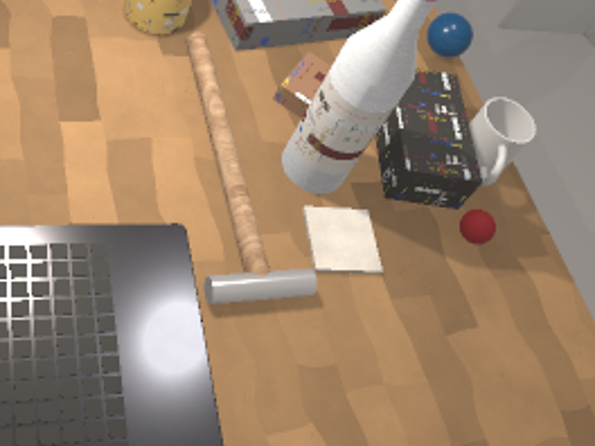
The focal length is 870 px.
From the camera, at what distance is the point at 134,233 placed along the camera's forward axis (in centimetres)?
86.1

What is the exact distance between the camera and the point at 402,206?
3.339ft

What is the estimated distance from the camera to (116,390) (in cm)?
77.3

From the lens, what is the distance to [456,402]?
0.91m

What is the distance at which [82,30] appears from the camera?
0.99 meters

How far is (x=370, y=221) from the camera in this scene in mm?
981

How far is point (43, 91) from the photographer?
0.93 meters

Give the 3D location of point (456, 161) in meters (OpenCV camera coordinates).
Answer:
(0.179, -0.071, 1.001)

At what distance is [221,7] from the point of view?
1062 millimetres

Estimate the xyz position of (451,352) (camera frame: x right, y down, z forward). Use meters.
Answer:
(0.158, 0.131, 0.936)

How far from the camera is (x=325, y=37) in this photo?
3.648 feet

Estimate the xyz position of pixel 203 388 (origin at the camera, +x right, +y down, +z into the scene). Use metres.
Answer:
(-0.085, 0.148, 0.805)
